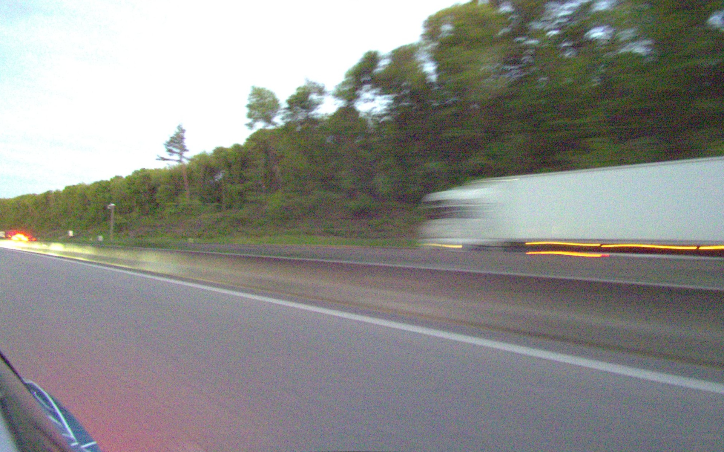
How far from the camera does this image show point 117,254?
55.4 feet

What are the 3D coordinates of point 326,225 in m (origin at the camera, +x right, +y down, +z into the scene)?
(-3.50, 0.10, 43.81)

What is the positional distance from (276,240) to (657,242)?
38.2 m

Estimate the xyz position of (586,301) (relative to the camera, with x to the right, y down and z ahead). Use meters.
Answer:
(2.95, 0.96, 4.83)

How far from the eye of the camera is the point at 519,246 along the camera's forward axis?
16365 mm

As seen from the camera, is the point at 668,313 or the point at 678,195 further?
the point at 678,195

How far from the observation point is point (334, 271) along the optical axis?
792cm

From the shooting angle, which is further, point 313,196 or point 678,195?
point 313,196

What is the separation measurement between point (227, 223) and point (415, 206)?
37239 millimetres

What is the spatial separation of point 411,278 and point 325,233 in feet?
118

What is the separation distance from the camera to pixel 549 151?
37.0 m

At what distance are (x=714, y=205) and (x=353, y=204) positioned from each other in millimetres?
34030

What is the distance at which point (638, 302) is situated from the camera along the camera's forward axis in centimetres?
450

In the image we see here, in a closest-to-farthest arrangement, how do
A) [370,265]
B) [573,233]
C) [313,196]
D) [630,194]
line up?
[370,265] < [630,194] < [573,233] < [313,196]

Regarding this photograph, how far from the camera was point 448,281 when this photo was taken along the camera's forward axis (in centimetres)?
611

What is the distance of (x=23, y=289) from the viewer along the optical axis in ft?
33.3

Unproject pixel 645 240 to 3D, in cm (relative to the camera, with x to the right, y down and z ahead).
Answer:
(1036, 56, 1348)

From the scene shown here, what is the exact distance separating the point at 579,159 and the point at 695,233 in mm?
17783

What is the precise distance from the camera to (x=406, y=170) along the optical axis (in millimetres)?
47511

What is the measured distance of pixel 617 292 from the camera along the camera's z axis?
4.66 metres

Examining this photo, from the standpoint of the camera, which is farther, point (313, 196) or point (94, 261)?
point (313, 196)

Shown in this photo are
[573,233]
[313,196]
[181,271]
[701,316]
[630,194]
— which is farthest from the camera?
[313,196]

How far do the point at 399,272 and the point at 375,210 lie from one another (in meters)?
37.1
